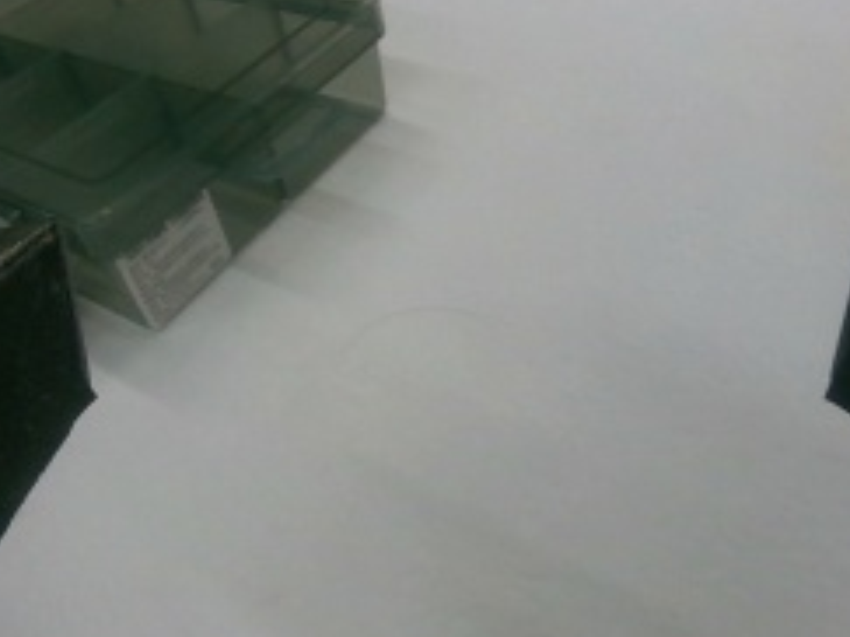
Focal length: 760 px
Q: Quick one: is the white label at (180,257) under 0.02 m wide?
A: No.
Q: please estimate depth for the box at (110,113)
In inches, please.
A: ~9.5 in.
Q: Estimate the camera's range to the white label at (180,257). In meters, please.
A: ~0.223 m.
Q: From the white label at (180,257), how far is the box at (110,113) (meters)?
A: ~0.057 m.
